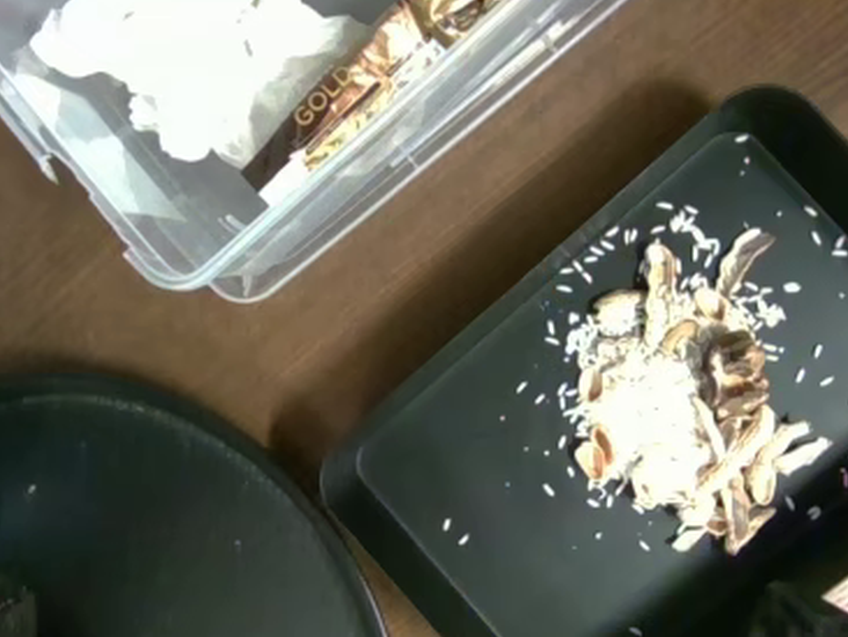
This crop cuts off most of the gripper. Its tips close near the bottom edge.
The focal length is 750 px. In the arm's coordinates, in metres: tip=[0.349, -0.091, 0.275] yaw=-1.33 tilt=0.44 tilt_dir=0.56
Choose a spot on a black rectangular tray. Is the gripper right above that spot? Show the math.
Black rectangular tray: pixel (591, 621)
Where the gripper would land: (472, 405)
Gap right in the image ≈ 0.059 m
Gap up in the image ≈ -0.106 m
Image right, in the arm's axes = (cos(yaw), sin(yaw)) = (cos(-1.33), sin(-1.33)) = (0.238, -0.971)
Image up, in the arm's axes = (-sin(yaw), cos(yaw)) = (0.971, 0.238)
Move = gap right × image right + gap up × image up = 0.059 × (0.238, -0.971) + (-0.106) × (0.971, 0.238) = (-0.089, -0.083) m
Goal = tip + move = (0.349, -0.091) + (-0.089, -0.083) = (0.260, -0.174) m
Length of the move = √((-0.089)² + (-0.083)²) = 0.122 m
Lined up (within 0.02 m)? 0.122 ≥ 0.02, so no
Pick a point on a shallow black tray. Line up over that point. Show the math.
Shallow black tray: pixel (212, 626)
Where the gripper would land: (472, 405)
Gap right in the image ≈ -0.136 m
Gap up in the image ≈ -0.121 m
Image right, in the arm's axes = (cos(yaw), sin(yaw)) = (cos(-1.33), sin(-1.33)) = (0.238, -0.971)
Image up, in the arm's axes = (-sin(yaw), cos(yaw)) = (0.971, 0.238)
Move = gap right × image right + gap up × image up = -0.136 × (0.238, -0.971) + (-0.121) × (0.971, 0.238) = (-0.150, 0.103) m
Goal = tip + move = (0.349, -0.091) + (-0.150, 0.103) = (0.199, 0.012) m
Length of the move = √((-0.150)² + 0.103²) = 0.182 m
Already lined up (within 0.02 m)? 0.182 ≥ 0.02, so no
